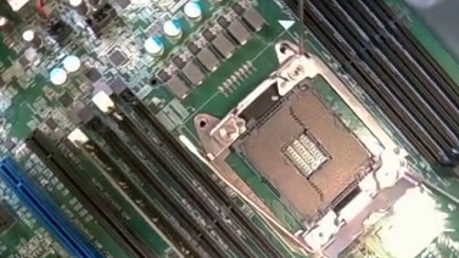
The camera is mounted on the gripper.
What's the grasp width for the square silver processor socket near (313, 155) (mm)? 88 mm
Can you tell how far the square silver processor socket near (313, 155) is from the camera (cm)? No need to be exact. 25 cm
